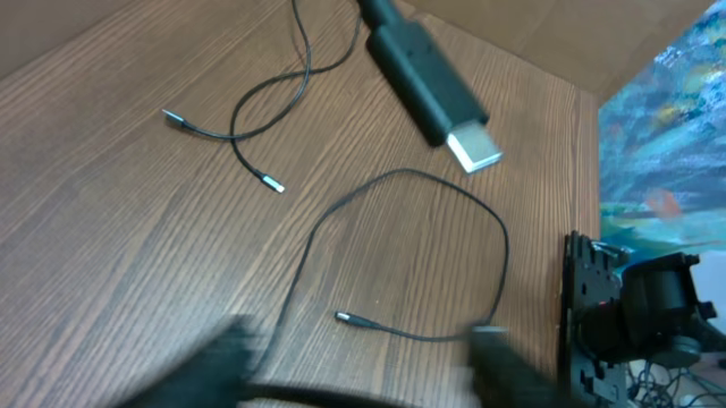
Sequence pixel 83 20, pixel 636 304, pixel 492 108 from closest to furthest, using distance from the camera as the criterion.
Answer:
1. pixel 636 304
2. pixel 83 20
3. pixel 492 108

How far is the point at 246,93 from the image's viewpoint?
0.524 m

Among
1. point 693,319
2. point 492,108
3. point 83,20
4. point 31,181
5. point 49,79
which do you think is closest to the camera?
point 693,319

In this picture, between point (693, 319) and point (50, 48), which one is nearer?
point (693, 319)

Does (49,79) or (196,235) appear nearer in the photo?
(196,235)

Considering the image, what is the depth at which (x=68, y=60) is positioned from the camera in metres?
0.476

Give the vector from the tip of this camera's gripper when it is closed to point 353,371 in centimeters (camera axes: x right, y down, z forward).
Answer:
(-1.0, 13.5, 27.6)

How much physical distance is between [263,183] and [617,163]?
86.7 centimetres

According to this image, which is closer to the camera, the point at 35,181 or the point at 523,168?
the point at 35,181

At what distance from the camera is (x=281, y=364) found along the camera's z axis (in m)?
0.358

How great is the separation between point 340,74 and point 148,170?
324mm

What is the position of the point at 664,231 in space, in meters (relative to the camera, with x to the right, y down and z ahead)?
(0.824, 0.075, 1.003)

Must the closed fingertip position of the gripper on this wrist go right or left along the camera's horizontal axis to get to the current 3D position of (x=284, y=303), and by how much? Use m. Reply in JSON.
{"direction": "left", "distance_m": 0.083}

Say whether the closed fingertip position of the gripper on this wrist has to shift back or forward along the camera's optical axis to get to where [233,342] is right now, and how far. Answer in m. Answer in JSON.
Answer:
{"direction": "back", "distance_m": 0.018}

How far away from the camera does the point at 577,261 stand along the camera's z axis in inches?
19.33

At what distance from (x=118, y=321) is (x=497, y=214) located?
0.470 meters

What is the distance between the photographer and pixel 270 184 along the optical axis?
45.4 centimetres

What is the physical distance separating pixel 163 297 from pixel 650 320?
45.3 cm

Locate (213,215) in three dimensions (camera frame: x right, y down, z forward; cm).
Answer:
(-17.1, 1.3, 41.8)

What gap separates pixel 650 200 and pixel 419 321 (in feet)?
2.841

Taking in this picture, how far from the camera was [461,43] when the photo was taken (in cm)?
73.6

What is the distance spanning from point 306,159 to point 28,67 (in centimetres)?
36.1

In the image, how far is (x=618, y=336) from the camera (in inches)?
14.57

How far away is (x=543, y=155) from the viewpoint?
625 millimetres

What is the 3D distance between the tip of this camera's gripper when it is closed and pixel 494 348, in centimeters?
3.4

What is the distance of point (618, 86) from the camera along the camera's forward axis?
2.447 ft

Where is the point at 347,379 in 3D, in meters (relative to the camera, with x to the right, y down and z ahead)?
(-0.016, 0.174, 0.366)
